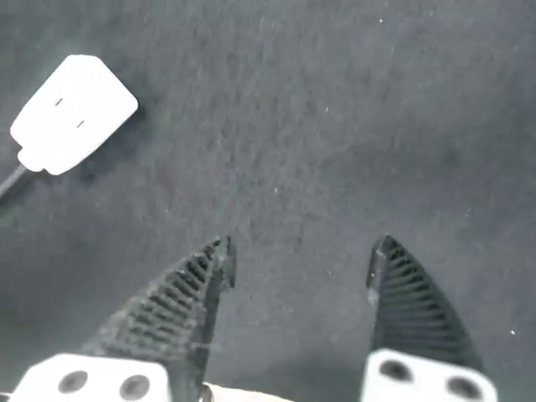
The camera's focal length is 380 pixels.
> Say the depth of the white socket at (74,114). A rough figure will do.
16 cm
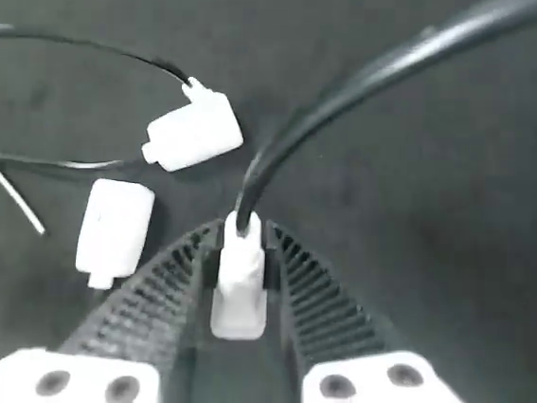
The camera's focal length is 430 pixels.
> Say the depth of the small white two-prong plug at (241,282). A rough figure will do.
12 cm
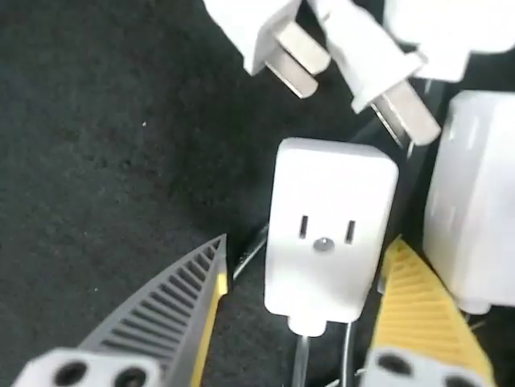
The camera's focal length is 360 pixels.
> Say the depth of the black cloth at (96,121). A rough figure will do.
15 cm
